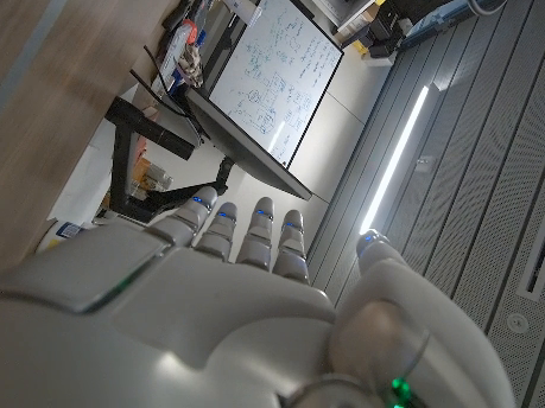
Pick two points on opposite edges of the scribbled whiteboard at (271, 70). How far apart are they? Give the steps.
Real size ≈ 77.9 cm
Opposite edges: (234, 51), (321, 97)
Size in pixels = √((321 - 234)² + (97 - 51)²) = 98 px
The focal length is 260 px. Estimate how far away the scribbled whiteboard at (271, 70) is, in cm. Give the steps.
Distance from the camera = focal length · real size / size in pixels = 260 · 77.9 / 98 = 206.7 cm
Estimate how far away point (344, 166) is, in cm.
285.6
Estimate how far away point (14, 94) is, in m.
0.227
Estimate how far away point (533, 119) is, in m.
1.478
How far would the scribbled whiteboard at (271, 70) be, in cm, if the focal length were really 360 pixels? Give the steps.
Distance from the camera = focal length · real size / size in pixels = 360 · 77.9 / 98 = 286.2 cm
